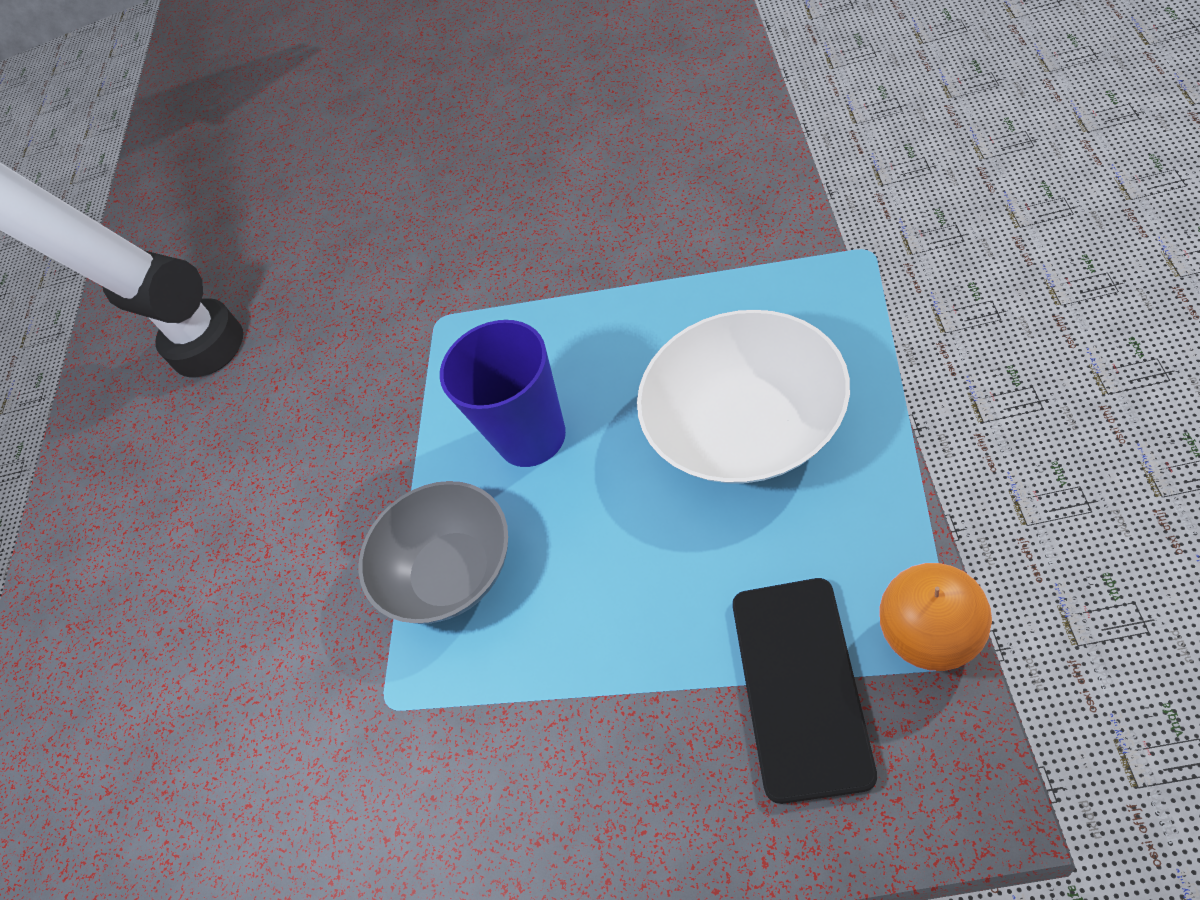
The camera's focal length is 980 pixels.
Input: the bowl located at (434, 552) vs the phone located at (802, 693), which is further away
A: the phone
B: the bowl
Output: B: the bowl
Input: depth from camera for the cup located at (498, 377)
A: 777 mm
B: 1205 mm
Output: A: 777 mm
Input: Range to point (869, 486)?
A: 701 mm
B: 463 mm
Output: A: 701 mm
